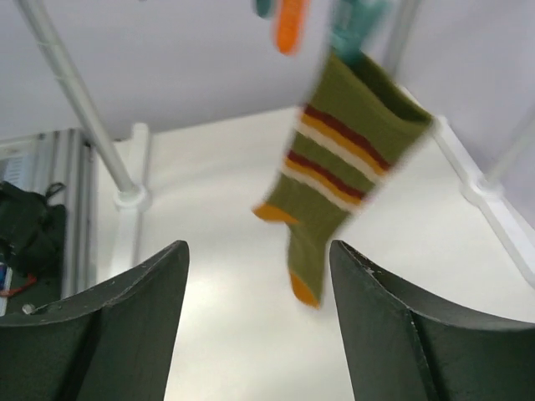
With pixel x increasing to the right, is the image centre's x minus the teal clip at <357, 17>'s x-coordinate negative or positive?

negative

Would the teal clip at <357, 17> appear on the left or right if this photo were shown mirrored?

left

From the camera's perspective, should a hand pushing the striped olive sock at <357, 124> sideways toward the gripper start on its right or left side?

right

